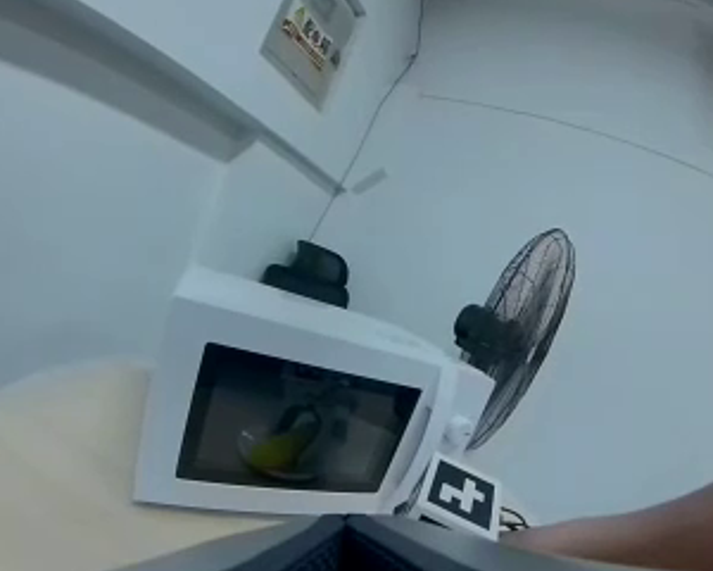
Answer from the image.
Operator: closest to cam between the fan at 524,315 and the surface at 255,184?
Robot: The fan at 524,315.
Operator: Where along the depth axis is the surface at 243,208, counting from the camera? A rough figure will do. Write numbers in words.
Robot: One hundred thirty-seven centimetres.
Operator: Which one's further back, the surface at 350,262 or the surface at 374,427?
Robot: The surface at 350,262.
Operator: Depth comparison between the surface at 495,74 and the surface at 174,336: which is farther?
Robot: The surface at 495,74.
Operator: If I'm looking through this camera, how far away is the surface at 438,44? A rough figure will do. Write numbers in words.
Robot: One hundred eighty-four centimetres.
Operator: Distance of the surface at 243,208 relative to the fan at 524,315? A rough figure will do. Write numbers in words.
Robot: One hundred nine centimetres.
